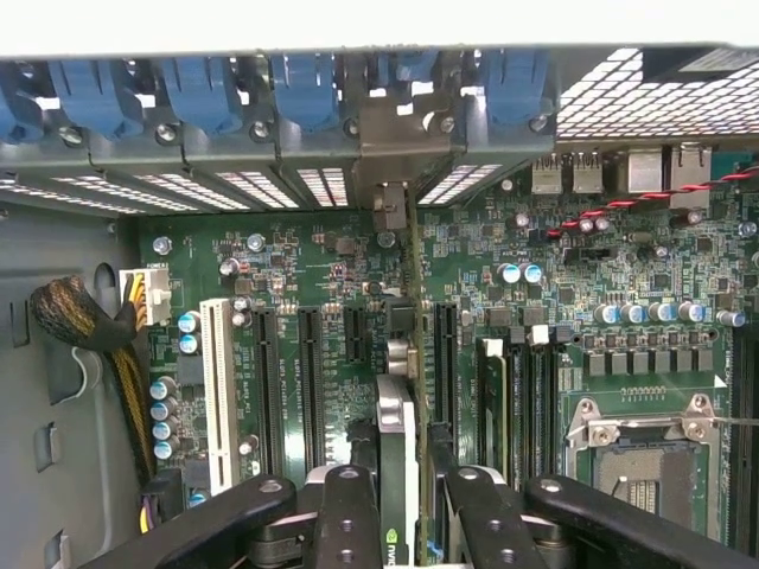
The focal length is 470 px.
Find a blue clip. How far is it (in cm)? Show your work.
Location: (202, 88)
Edges: (171, 102), (235, 86)
Size in pixels = √((235 - 171)² + (102 - 86)²) = 66 px
Real size ≈ 1.2 cm
Depth = focal length · real size / size in pixels = 470 · 1.2 / 66 = 8.5 cm
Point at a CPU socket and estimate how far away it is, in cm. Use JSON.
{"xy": [640, 456], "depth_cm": 22.1}
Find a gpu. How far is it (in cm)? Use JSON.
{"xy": [403, 391], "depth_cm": 15.3}
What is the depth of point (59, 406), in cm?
16.1
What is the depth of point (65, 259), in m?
0.17
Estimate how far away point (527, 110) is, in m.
0.10
